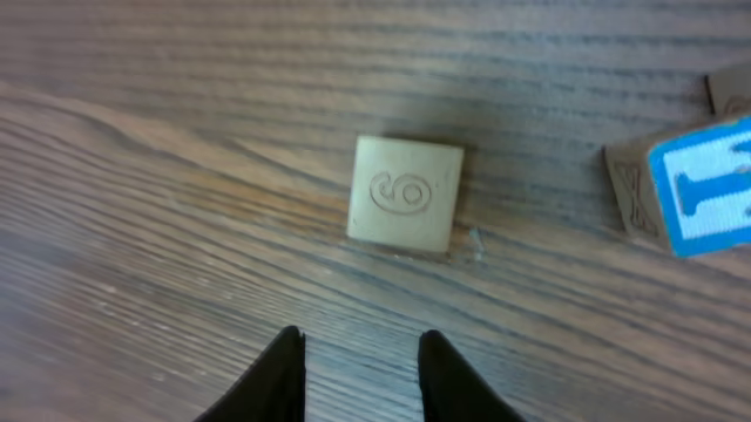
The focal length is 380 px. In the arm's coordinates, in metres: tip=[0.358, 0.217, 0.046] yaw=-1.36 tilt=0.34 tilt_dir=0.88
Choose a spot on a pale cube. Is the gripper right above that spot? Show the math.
Pale cube: pixel (405, 194)
Where the gripper would land: (402, 279)
Error right in the picture ≈ 0.005 m
Error up in the picture ≈ 0.037 m
Picture right, in the arm's axes = (cos(yaw), sin(yaw)) = (cos(-1.36), sin(-1.36)) = (0.209, -0.978)
Picture up, in the arm's axes = (-sin(yaw), cos(yaw)) = (0.978, 0.209)
Move = error right * picture right + error up * picture up = 0.005 * (0.209, -0.978) + 0.037 * (0.978, 0.209) = (0.037, 0.003) m
Goal = tip + move = (0.358, 0.217) + (0.037, 0.003) = (0.395, 0.220) m
Distance to move = sqrt(0.037^2 + 0.003^2) = 0.037 m
Lined up (within 0.02 m)? 0.037 >= 0.02, so no
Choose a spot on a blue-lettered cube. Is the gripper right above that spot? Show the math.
Blue-lettered cube: pixel (703, 189)
Where the gripper would land: (402, 279)
Error right in the picture ≈ 0.077 m
Error up in the picture ≈ 0.041 m
Picture right, in the arm's axes = (cos(yaw), sin(yaw)) = (cos(-1.36), sin(-1.36)) = (0.209, -0.978)
Picture up, in the arm's axes = (-sin(yaw), cos(yaw)) = (0.978, 0.209)
Move = error right * picture right + error up * picture up = 0.077 * (0.209, -0.978) + 0.041 * (0.978, 0.209) = (0.056, -0.067) m
Goal = tip + move = (0.358, 0.217) + (0.056, -0.067) = (0.414, 0.150) m
Distance to move = sqrt(0.056^2 + (-0.067)^2) = 0.087 m
Lined up (within 0.02 m)? 0.087 >= 0.02, so no
